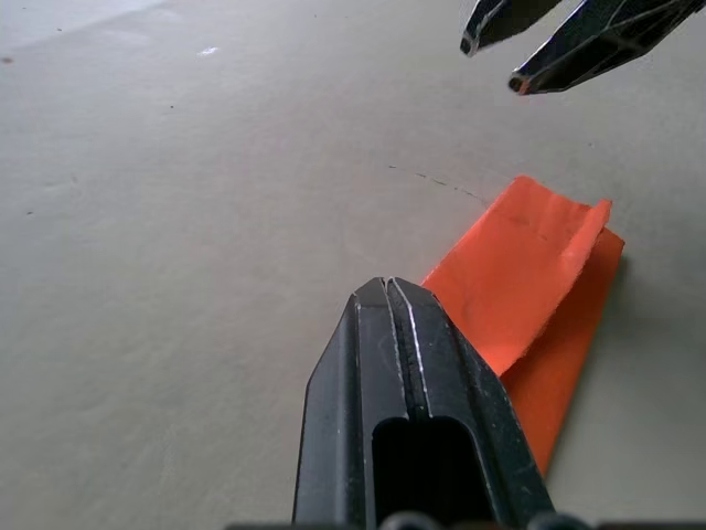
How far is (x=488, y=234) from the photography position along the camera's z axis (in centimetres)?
12.8

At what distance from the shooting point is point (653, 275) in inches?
5.17

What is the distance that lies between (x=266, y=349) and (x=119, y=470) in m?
0.04

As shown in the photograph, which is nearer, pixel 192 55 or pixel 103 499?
pixel 103 499

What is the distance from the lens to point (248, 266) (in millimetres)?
111

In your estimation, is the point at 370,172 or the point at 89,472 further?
the point at 370,172

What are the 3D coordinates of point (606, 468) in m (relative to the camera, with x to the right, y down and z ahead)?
(0.053, 0.043, 0.089)

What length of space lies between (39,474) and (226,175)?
0.09 meters

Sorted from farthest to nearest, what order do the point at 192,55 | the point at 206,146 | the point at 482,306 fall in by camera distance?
the point at 192,55
the point at 206,146
the point at 482,306

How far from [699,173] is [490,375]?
0.17m

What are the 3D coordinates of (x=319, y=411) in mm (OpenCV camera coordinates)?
(-5, 21, 62)

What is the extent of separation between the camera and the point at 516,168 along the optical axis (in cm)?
15.8

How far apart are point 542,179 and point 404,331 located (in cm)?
11.3

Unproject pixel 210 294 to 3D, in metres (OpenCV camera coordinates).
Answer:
(-0.034, 0.008, 0.104)

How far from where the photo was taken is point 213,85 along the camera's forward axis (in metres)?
0.16

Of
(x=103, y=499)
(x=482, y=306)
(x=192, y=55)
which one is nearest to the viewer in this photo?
(x=103, y=499)

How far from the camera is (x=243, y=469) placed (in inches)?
3.14

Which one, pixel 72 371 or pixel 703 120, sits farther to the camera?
pixel 703 120

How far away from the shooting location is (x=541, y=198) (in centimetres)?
14.0

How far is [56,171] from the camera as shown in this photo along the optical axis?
123 mm

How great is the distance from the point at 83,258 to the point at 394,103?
4.89 inches

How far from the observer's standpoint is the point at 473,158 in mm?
157

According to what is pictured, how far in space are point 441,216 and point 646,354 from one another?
0.07 m
